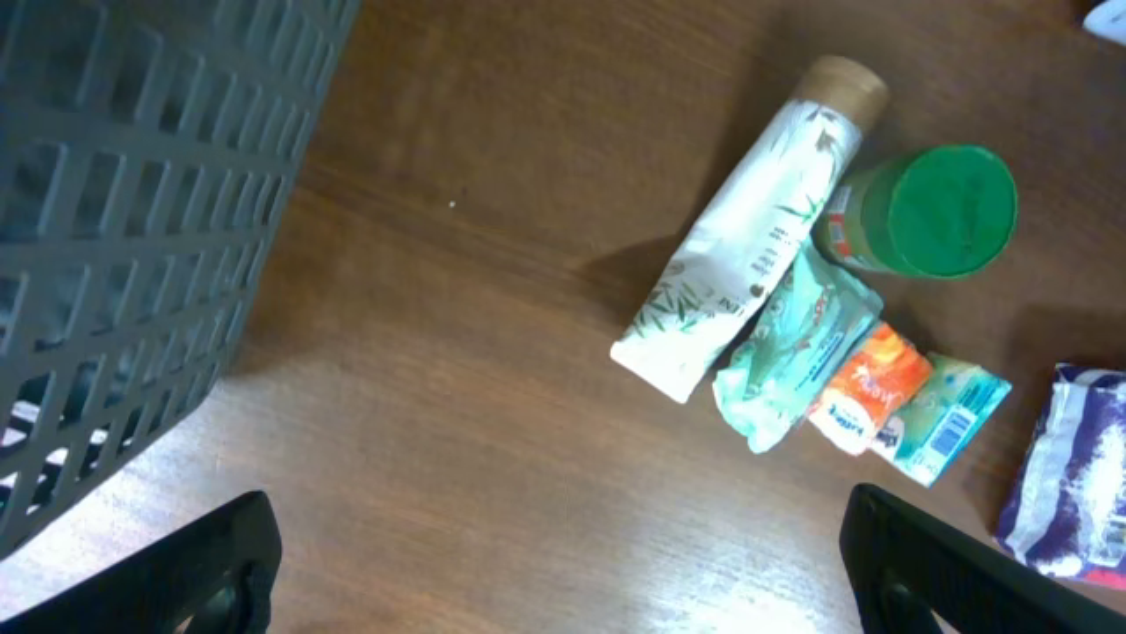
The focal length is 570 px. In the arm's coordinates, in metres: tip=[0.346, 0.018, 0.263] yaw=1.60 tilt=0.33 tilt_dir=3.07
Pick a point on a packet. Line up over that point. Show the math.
Packet: at (822, 309)
Going straight down, the gripper lands at: (547, 317)
Gap right in the picture ≈ 0.158 m
Gap up in the picture ≈ 0.011 m
Picture right, in the arm's axes = (cos(yaw), sin(yaw)) = (cos(1.60), sin(1.60)) = (-0.029, 1.000)
Picture up, in the arm's axes = (-sin(yaw), cos(yaw)) = (-1.000, -0.029)
Move = gap right × picture right + gap up × picture up = 0.158 × (-0.029, 1.000) + 0.011 × (-1.000, -0.029) = (-0.016, 0.158) m
New position = tip + move = (0.346, 0.018) + (-0.016, 0.158) = (0.330, 0.176) m
Distance to move = √((-0.016)² + 0.158²) = 0.159 m
Lined up to begin with (within 0.02 m)? 0.159 ≥ 0.02, so no
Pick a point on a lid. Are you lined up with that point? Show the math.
Lid: at (952, 208)
Going straight down, the gripper lands at: (547, 317)
Gap right in the picture ≈ 0.199 m
Gap up in the picture ≈ 0.066 m
Picture right, in the arm's axes = (cos(yaw), sin(yaw)) = (cos(1.60), sin(1.60)) = (-0.029, 1.000)
Picture up, in the arm's axes = (-sin(yaw), cos(yaw)) = (-1.000, -0.029)
Move = gap right × picture right + gap up × picture up = 0.199 × (-0.029, 1.000) + 0.066 × (-1.000, -0.029) = (-0.072, 0.197) m
New position = tip + move = (0.346, 0.018) + (-0.072, 0.197) = (0.274, 0.215) m
Distance to move = √((-0.072)² + 0.197²) = 0.210 m
Lined up (within 0.02 m)? 0.210 ≥ 0.02, so no
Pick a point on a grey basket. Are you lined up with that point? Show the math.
Grey basket: at (162, 90)
Going straight down, the gripper lands at: (547, 317)
Gap right in the picture ≈ -0.118 m
Gap up in the picture ≈ 0.091 m
Picture right, in the arm's axes = (cos(yaw), sin(yaw)) = (cos(1.60), sin(1.60)) = (-0.029, 1.000)
Picture up, in the arm's axes = (-sin(yaw), cos(yaw)) = (-1.000, -0.029)
Move = gap right × picture right + gap up × picture up = -0.118 × (-0.029, 1.000) + 0.091 × (-1.000, -0.029) = (-0.088, -0.121) m
New position = tip + move = (0.346, 0.018) + (-0.088, -0.121) = (0.258, -0.103) m
Distance to move = √((-0.088)² + (-0.121)²) = 0.150 m
Lined up (within 0.02 m)? 0.150 ≥ 0.02, so no
